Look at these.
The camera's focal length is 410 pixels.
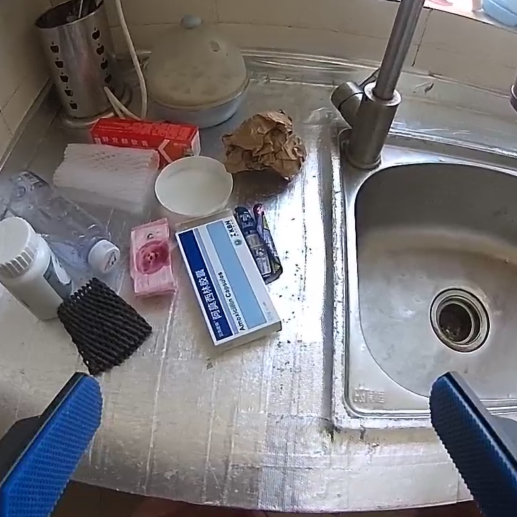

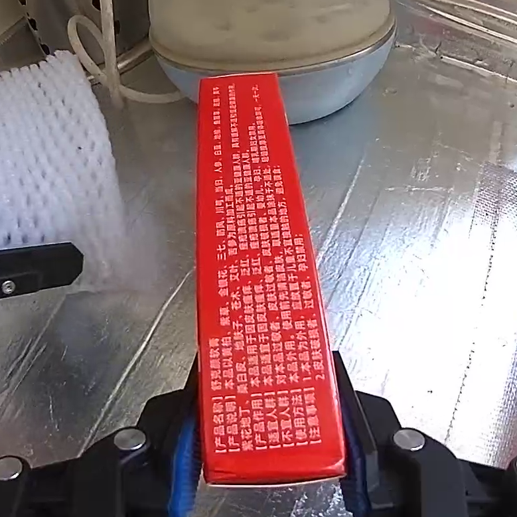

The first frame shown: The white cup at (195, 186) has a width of 9.0 centimetres.
